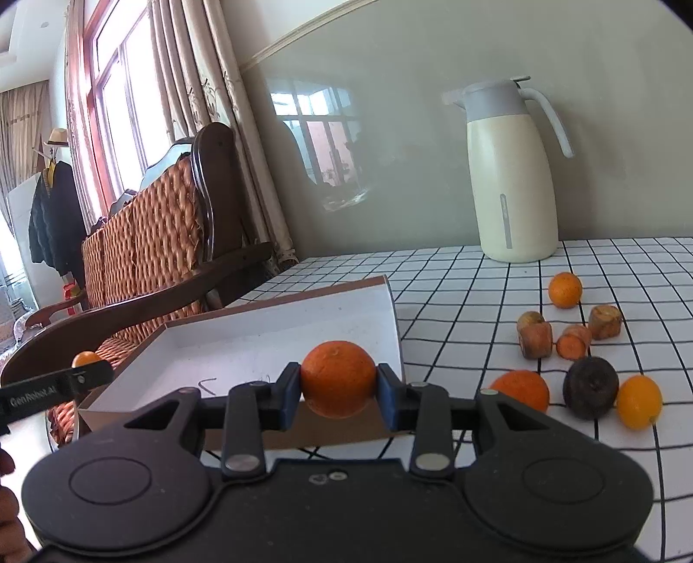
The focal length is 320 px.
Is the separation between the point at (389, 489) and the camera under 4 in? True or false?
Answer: True.
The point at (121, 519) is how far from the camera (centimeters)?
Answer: 3.3
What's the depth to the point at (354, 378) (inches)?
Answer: 4.7
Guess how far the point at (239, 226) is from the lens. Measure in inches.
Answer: 29.6
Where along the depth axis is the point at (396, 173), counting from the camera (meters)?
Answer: 0.611
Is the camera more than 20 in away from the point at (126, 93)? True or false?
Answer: True.
